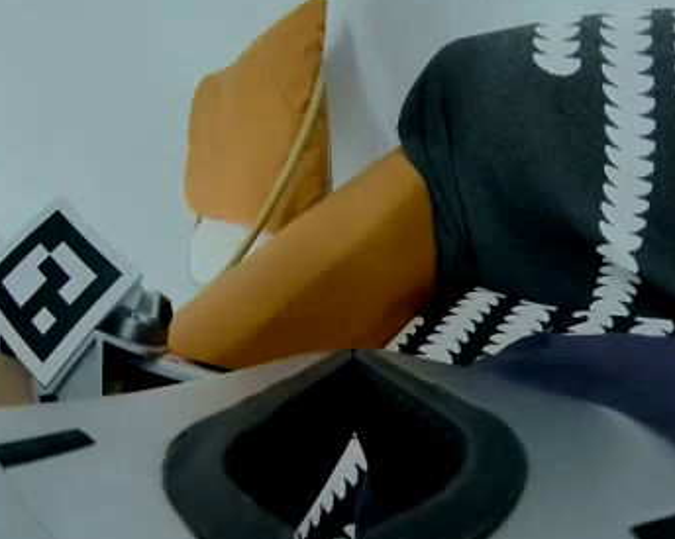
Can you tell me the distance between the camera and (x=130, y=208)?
2.893 ft

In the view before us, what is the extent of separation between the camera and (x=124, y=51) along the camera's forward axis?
675 mm

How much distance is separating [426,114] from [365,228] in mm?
168

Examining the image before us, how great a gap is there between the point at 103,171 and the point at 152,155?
0.171 m

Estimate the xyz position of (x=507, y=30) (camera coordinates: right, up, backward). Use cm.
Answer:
(18.3, 24.7, -22.0)

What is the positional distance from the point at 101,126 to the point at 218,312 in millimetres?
909

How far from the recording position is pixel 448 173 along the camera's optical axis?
0.336 meters

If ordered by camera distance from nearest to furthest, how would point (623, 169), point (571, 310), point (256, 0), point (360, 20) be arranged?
point (623, 169) → point (571, 310) → point (360, 20) → point (256, 0)

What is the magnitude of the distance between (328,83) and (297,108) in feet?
0.649

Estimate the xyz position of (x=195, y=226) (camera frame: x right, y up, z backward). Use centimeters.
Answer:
(-38.9, 10.7, -76.5)

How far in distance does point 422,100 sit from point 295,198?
0.226 metres

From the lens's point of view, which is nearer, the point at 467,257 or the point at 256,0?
the point at 467,257

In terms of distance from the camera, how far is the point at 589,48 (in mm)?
161

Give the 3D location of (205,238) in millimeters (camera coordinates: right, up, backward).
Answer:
(-328, 69, -702)

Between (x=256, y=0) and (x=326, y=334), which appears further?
(x=256, y=0)

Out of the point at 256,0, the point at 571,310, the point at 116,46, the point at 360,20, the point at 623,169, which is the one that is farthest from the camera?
the point at 116,46

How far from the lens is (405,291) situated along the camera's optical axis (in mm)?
396

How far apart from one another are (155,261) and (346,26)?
0.971 m

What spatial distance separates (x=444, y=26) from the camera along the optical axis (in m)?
0.293

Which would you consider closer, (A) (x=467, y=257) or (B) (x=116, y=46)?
(A) (x=467, y=257)

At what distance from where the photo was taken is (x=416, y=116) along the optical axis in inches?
13.44

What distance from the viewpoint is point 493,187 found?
1.000ft

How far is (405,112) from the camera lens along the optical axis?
0.355m
